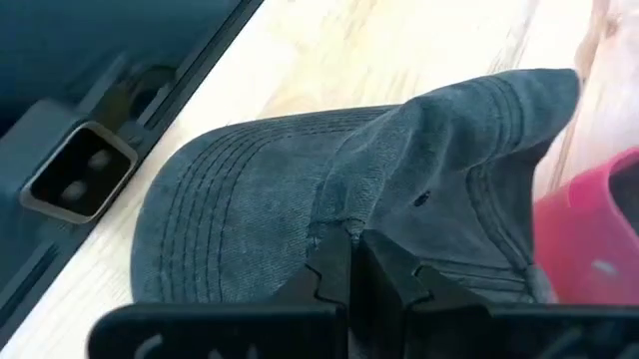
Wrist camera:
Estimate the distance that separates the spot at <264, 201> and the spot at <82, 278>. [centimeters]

approx. 11.4 cm

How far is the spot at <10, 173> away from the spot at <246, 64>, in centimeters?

approx. 12.9 cm

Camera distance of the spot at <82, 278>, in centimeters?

approx. 16.5 cm

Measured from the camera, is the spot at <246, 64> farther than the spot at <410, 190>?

yes

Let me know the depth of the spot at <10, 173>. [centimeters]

approx. 12.5 cm

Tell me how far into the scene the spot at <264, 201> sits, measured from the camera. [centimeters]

approx. 12.9 cm

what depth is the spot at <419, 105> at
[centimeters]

approx. 12.9 cm

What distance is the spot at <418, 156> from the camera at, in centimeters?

approx. 12.8 cm

